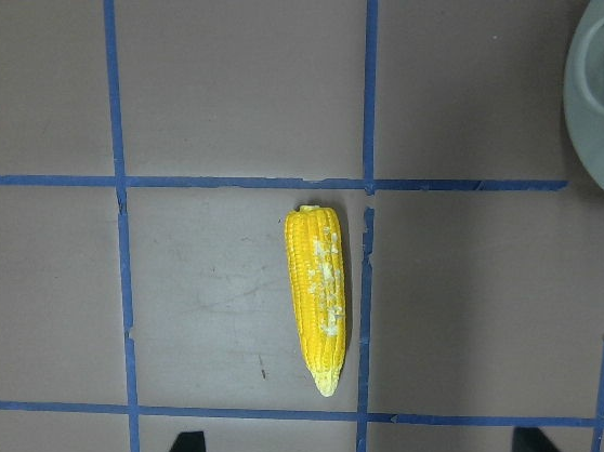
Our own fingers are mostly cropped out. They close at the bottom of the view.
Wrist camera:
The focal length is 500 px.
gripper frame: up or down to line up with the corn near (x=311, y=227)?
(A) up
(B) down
A
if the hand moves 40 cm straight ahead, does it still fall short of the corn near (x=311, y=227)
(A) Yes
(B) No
B
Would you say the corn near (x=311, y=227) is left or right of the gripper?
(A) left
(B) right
A
